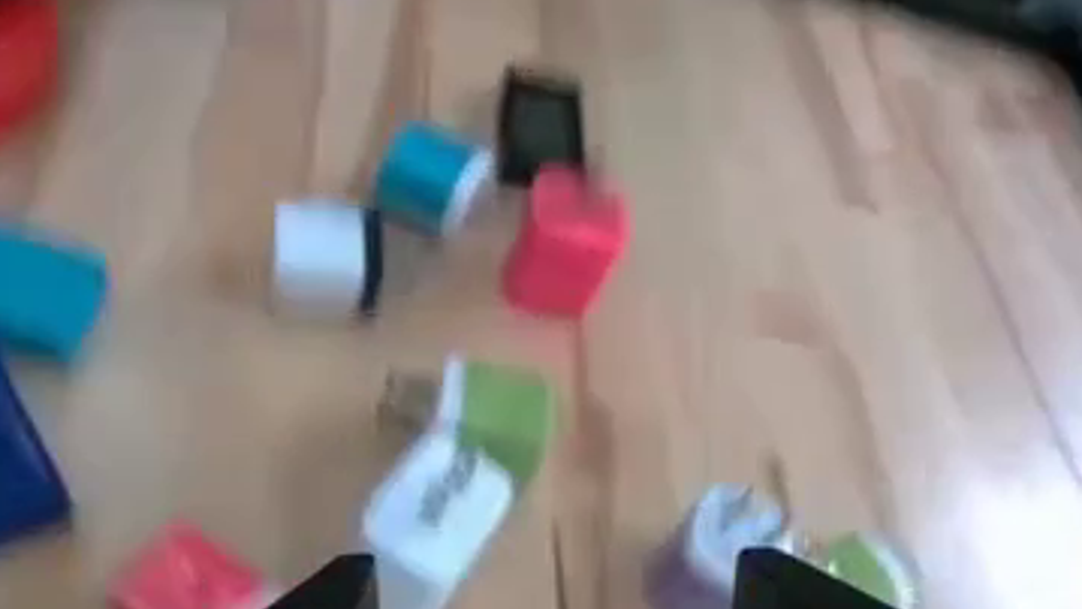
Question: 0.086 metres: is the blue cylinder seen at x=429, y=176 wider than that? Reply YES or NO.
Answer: NO.

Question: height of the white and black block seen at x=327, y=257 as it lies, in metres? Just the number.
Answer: 0.030

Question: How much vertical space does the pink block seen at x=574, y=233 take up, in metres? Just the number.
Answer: 0.040

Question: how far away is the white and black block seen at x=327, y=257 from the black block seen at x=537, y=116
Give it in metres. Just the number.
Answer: 0.141

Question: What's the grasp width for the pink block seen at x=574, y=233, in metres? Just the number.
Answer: 0.033

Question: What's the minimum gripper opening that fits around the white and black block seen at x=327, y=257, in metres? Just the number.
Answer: 0.034

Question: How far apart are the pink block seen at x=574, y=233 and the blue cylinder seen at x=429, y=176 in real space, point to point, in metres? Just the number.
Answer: 0.056

